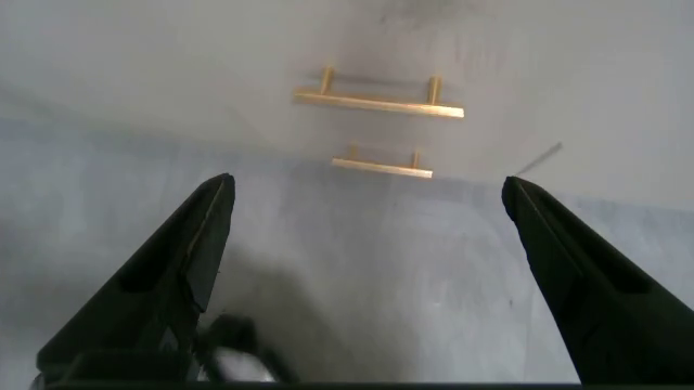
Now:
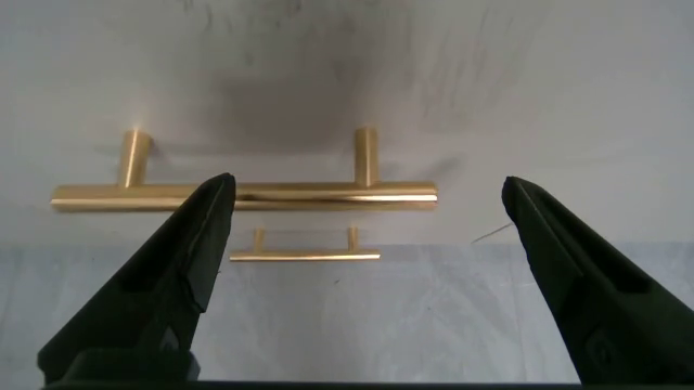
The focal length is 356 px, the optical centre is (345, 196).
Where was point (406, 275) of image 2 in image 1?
[450, 210]
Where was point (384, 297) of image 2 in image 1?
[430, 223]
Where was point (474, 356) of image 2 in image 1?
[493, 277]
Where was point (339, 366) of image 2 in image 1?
[389, 266]
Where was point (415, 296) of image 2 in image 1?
[455, 226]
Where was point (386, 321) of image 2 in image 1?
[429, 240]
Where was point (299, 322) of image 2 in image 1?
[364, 231]
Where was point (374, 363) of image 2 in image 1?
[415, 268]
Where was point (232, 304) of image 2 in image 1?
[316, 211]
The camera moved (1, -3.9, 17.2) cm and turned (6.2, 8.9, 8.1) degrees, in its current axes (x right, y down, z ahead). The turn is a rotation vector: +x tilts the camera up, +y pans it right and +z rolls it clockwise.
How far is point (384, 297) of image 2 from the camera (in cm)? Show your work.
In image 1: (430, 223)
Lens distortion: small
With the camera's turn undone = (430, 223) rotated by (-6.2, -8.9, -8.1) degrees = (380, 253)
Parallax in y = 253 − 297 = -44 px
Pixels from centre = 253 − 196 = 57 px
Depth = (focal length × move down − pixels from centre × move ahead) / parallax = (356 × (-3.9) − 57 × 17.2) / (-44) = (-1388.4 − 980.4) / (-44) = -2368.8 / (-44) = 53.8 cm
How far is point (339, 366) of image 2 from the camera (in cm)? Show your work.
In image 1: (389, 266)
Lens distortion: small
With the camera's turn undone = (389, 266) rotated by (-6.2, -8.9, -8.1) degrees = (346, 303)
Parallax in y = 303 − 366 = -63 px
Pixels from centre = 303 − 196 = 107 px
Depth = (focal length × move down − pixels from centre × move ahead) / parallax = (356 × (-3.9) − 107 × 17.2) / (-63) = (-1388.4 − 1840.4) / (-63) = -3228.8 / (-63) = 51.3 cm
